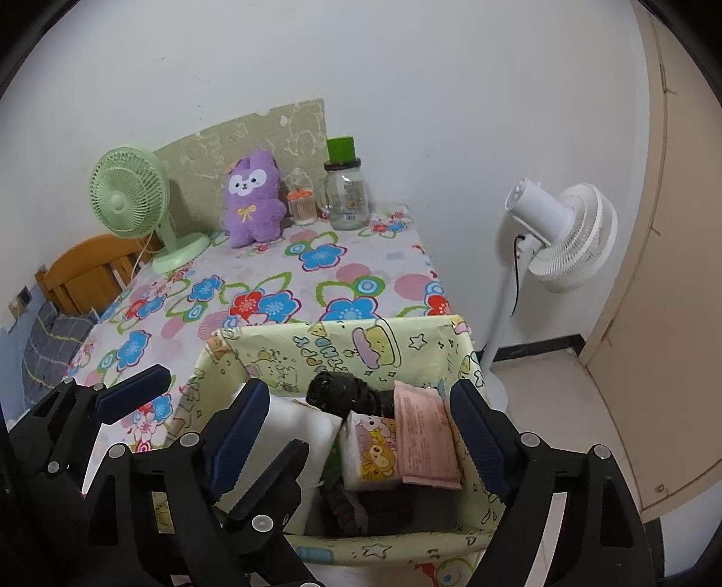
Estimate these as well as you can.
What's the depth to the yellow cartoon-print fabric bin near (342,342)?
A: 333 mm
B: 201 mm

B

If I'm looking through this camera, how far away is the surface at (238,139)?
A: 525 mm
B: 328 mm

A

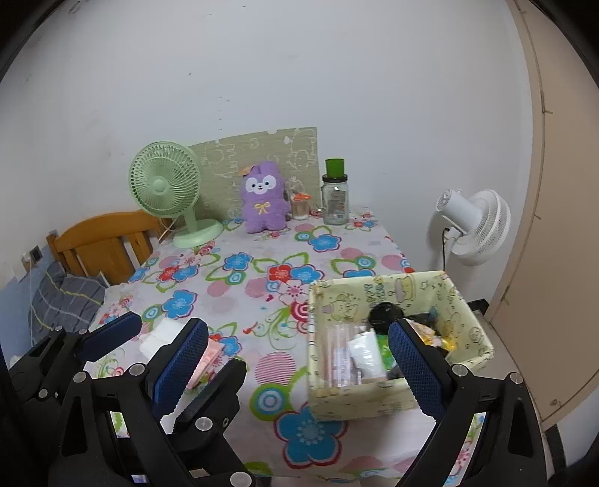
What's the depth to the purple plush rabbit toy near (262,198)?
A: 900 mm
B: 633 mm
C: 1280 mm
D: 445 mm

B

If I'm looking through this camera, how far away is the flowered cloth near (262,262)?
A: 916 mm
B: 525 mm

B

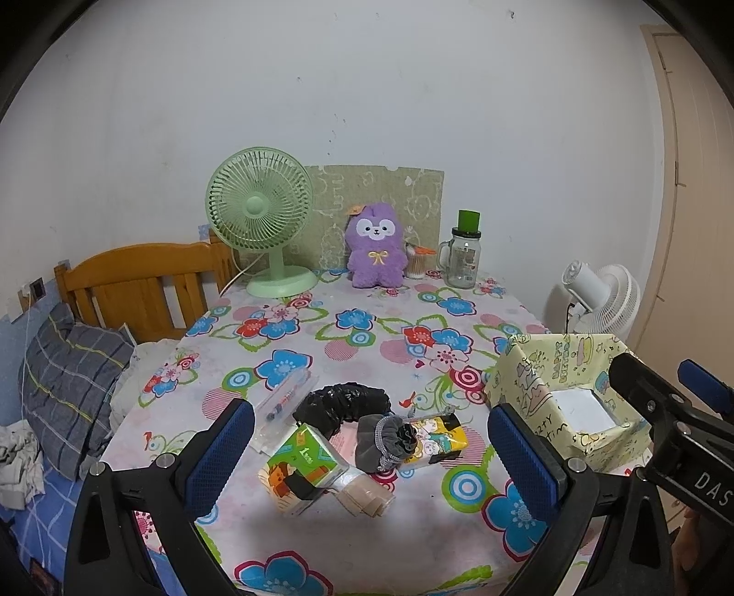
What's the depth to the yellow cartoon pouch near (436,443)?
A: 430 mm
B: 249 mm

B

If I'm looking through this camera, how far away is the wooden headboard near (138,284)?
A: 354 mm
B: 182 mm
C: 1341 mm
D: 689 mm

D

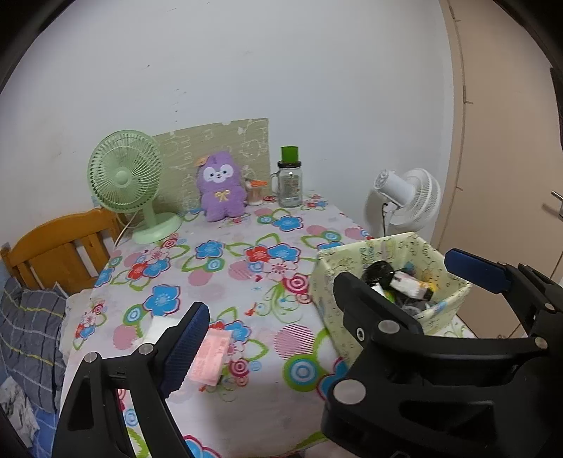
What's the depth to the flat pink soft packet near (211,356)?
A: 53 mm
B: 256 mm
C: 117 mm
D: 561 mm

B

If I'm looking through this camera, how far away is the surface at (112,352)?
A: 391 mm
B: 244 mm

B

